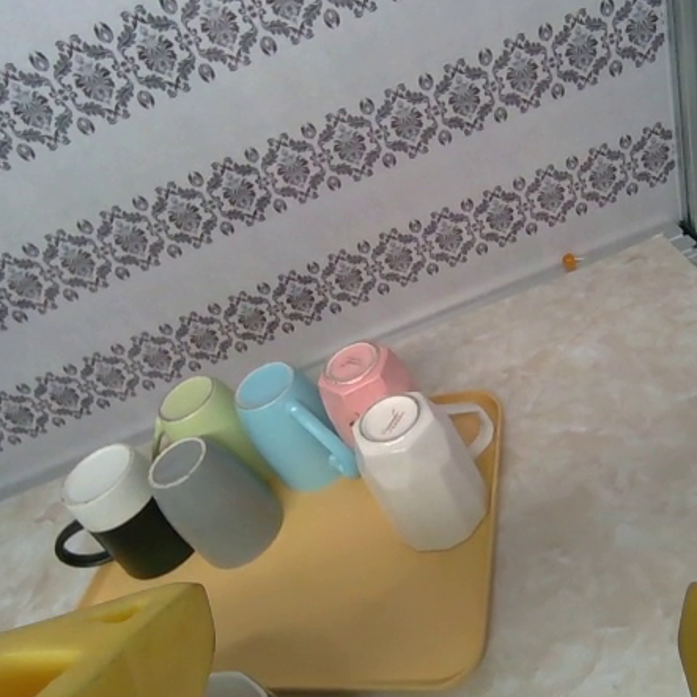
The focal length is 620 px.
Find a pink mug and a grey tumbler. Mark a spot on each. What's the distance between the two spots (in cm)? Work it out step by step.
Pink mug: pixel (364, 373), depth: about 48.3 cm
Grey tumbler: pixel (216, 502), depth: about 49.3 cm
Difference in the image plane: about 15.8 cm
Depth difference = 49.3 - 48.3 = 1.0 cm
Total distance = sqrt(difference in the image plane^2 + depth difference^2) = sqrt(15.8^2 + 1.0^2) = 15.8 cm
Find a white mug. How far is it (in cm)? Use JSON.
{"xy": [416, 463], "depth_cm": 42.3}
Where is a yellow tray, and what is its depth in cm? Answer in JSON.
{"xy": [339, 608], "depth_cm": 47.2}
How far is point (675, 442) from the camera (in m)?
0.48
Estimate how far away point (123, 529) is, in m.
0.52
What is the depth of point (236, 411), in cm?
52.8
